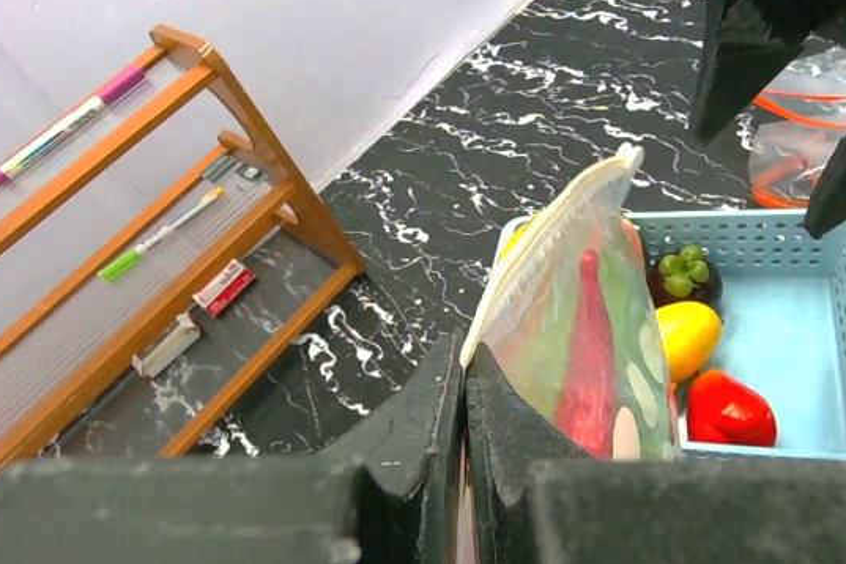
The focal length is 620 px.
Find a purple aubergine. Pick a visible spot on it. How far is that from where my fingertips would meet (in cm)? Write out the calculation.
Where the fingertips would meet: pixel (463, 352), depth ≈ 14.9 cm
Purple aubergine: pixel (682, 276), depth ≈ 51.5 cm
Forward = object depth - fingertip depth = 51.5 - 14.9 = 36.6 cm
Right of the fingertips ≈ 17.9 cm
Down from the fingertips ≈ -1.7 cm
Distance = sqrt(forward^2 + right^2 + down^2) = sqrt(36.6^2 + 17.9^2 + (-1.7)^2) = 40.8 cm
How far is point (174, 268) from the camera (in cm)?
57.3
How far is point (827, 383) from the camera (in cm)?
48.7
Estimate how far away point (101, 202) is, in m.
0.671
